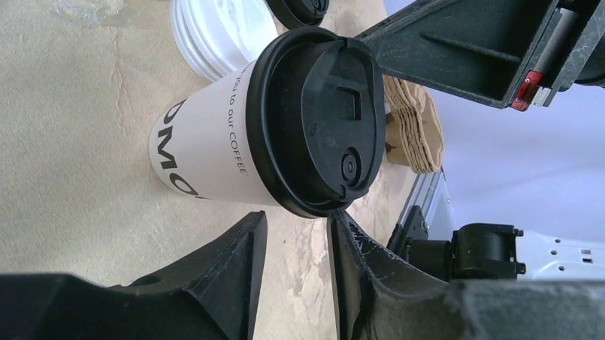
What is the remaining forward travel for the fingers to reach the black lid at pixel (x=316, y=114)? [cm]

About 1.9 centimetres.

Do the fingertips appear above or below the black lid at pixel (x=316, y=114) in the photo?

Below.

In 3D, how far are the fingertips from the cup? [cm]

About 4.2 centimetres.

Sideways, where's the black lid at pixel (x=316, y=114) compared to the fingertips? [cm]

Right: 0.8 centimetres.

